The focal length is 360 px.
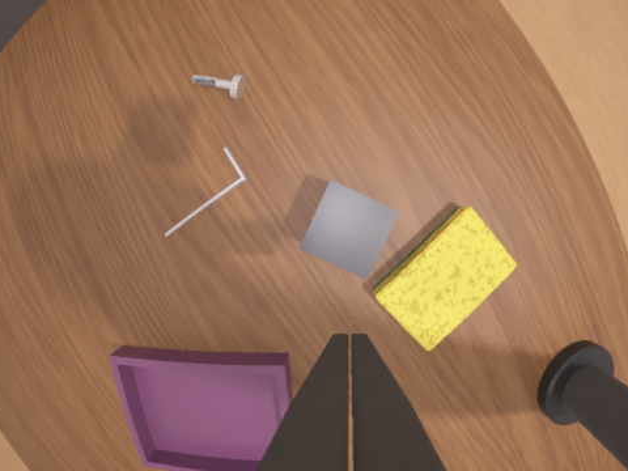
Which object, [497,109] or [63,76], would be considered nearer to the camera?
[497,109]

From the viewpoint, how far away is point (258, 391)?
0.942 feet

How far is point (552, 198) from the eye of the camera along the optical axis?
0.258 meters

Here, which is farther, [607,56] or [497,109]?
[607,56]

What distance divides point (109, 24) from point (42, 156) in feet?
0.479

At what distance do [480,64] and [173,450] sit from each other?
465 mm

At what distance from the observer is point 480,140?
25.9 cm

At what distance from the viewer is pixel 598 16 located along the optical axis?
801mm

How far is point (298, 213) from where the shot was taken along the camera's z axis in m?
0.274

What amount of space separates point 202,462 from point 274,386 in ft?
0.393

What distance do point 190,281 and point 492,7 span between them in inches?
14.15

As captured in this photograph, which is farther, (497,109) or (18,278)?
(18,278)

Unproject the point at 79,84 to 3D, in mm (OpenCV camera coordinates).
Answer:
(-233, -146, 276)

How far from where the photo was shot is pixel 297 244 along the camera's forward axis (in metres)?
0.276

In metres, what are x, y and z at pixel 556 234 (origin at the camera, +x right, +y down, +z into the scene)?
(0.211, -0.001, 0.261)

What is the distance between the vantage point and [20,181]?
0.290m

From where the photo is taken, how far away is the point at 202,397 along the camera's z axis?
0.292 m

